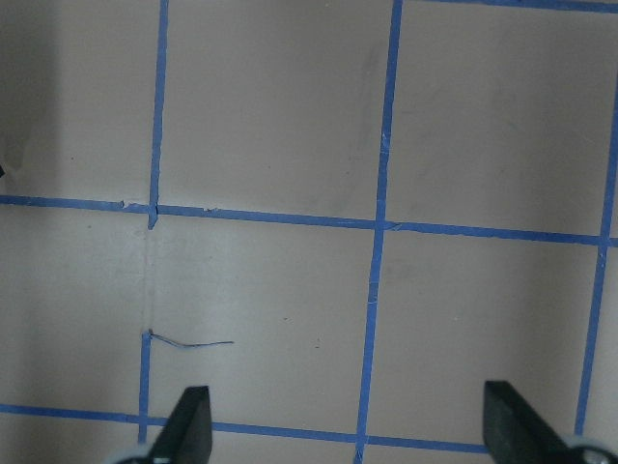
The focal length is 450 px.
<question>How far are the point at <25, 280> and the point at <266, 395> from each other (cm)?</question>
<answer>29.9 cm.</answer>
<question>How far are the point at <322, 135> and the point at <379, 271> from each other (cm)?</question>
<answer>15.8 cm.</answer>
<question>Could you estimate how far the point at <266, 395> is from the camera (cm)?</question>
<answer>50.0 cm.</answer>
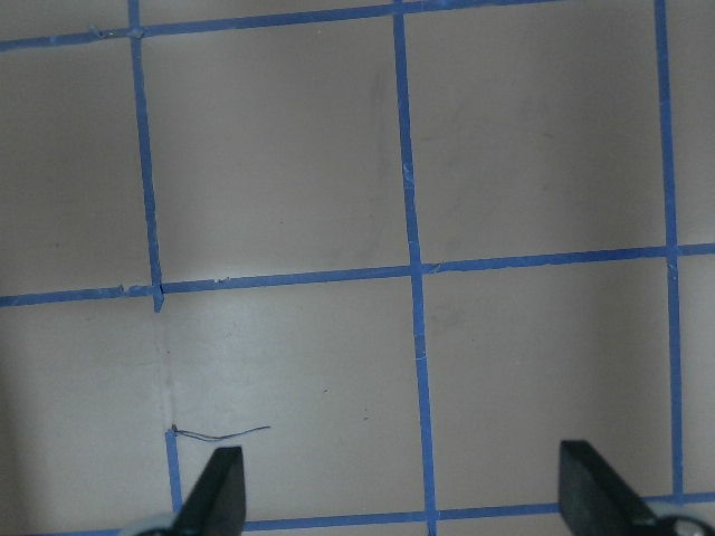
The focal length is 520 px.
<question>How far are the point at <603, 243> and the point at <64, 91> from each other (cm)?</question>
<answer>52.5 cm.</answer>
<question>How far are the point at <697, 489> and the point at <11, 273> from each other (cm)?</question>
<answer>69.4 cm.</answer>
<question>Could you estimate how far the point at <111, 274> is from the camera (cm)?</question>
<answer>49.2 cm.</answer>
